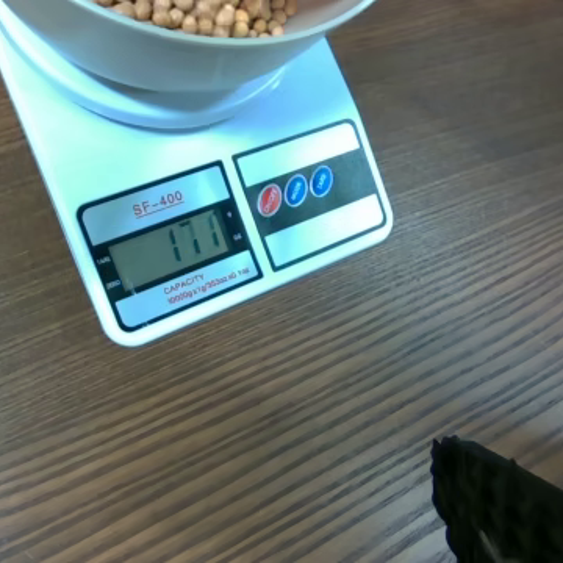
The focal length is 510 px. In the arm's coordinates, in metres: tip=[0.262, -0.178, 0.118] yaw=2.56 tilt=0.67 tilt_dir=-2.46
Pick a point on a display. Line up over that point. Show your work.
Display: at (174, 243)
Spot straight below the gripper: (137, 413)
Error right in the picture: about 0.012 m
Error up in the picture: about 0.071 m
Picture right, in the arm's axes = (cos(yaw), sin(yaw)) = (cos(2.56), sin(2.56)) = (-0.836, 0.549)
Picture up, in the arm's axes = (-sin(yaw), cos(yaw)) = (-0.549, -0.836)
Move = error right * picture right + error up * picture up = 0.012 * (-0.836, 0.549) + 0.071 * (-0.549, -0.836) = (-0.049, -0.053) m
New position = tip + move = (0.262, -0.178) + (-0.049, -0.053) = (0.213, -0.231) m
Distance to move = sqrt((-0.049)^2 + (-0.053)^2) = 0.072 m
Already lined up (within 0.02 m)? 0.072 >= 0.02, so no
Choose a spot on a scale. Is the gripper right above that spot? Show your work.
Scale: at (61, 149)
Spot straight below the gripper: (137, 413)
Error right in the picture: about -0.037 m
Error up in the picture: about 0.105 m
Picture right, in the arm's axes = (cos(yaw), sin(yaw)) = (cos(2.56), sin(2.56)) = (-0.836, 0.549)
Picture up, in the arm's axes = (-sin(yaw), cos(yaw)) = (-0.549, -0.836)
Move = error right * picture right + error up * picture up = -0.037 * (-0.836, 0.549) + 0.105 * (-0.549, -0.836) = (-0.027, -0.108) m
New position = tip + move = (0.262, -0.178) + (-0.027, -0.108) = (0.235, -0.286) m
Distance to move = sqrt((-0.027)^2 + (-0.108)^2) = 0.111 m
Lined up (within 0.02 m)? 0.111 >= 0.02, so no
